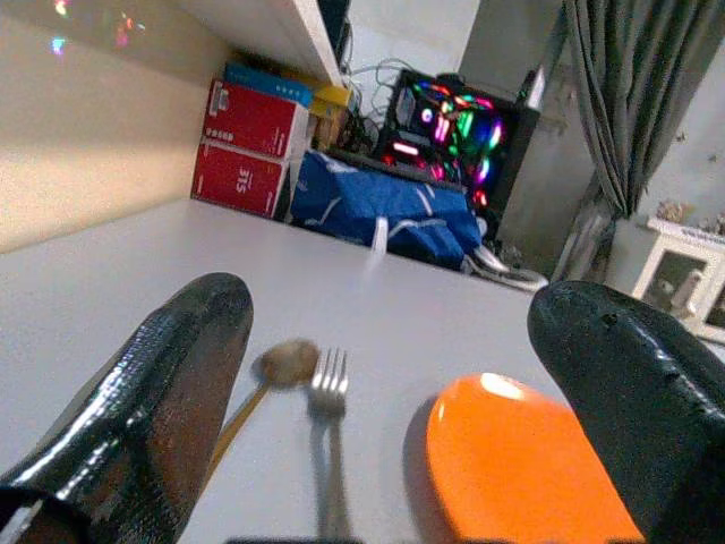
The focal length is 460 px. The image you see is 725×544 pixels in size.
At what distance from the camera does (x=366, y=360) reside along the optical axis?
0.393m

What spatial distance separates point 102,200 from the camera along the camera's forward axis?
21.69 inches

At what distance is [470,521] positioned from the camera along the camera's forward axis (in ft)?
0.786

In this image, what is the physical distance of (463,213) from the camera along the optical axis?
905 mm

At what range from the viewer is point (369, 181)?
0.846 m

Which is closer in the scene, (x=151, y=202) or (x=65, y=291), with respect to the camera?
(x=65, y=291)

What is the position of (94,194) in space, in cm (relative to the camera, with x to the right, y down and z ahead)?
(-31.5, -8.6, 53.2)

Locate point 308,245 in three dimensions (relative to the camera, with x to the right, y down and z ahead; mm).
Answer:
(-88, -36, 736)

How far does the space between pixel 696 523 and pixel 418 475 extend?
22.9cm

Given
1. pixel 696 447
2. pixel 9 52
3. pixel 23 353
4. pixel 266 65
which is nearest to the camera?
pixel 696 447

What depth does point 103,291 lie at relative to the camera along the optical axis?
1.272 ft

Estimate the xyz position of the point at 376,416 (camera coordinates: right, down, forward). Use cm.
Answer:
(0.9, 10.4, 31.9)

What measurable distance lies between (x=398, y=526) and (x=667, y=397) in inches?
8.03

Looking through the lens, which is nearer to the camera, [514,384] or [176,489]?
[176,489]

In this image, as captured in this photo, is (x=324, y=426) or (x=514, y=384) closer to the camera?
(x=324, y=426)

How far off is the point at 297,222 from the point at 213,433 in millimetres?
821

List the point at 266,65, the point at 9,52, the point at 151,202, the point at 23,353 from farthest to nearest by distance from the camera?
the point at 266,65
the point at 151,202
the point at 9,52
the point at 23,353

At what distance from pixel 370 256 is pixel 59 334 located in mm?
516

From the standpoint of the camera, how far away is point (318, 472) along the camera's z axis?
25.4 cm

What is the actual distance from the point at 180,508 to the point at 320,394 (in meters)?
0.256

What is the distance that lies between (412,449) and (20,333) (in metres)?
0.269

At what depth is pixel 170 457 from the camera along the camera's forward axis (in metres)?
0.064

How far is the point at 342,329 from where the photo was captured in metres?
0.446
